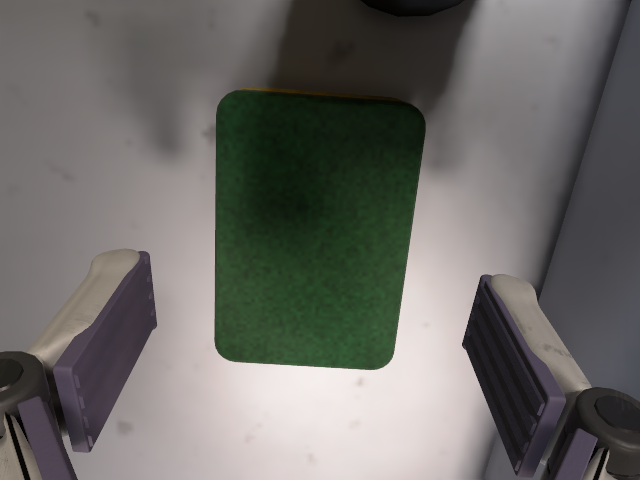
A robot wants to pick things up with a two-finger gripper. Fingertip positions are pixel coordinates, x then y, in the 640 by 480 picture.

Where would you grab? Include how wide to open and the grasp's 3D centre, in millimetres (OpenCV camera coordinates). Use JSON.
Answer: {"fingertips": [[195, 214], [428, 230]], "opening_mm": 88, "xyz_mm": [-3, -6, 188]}

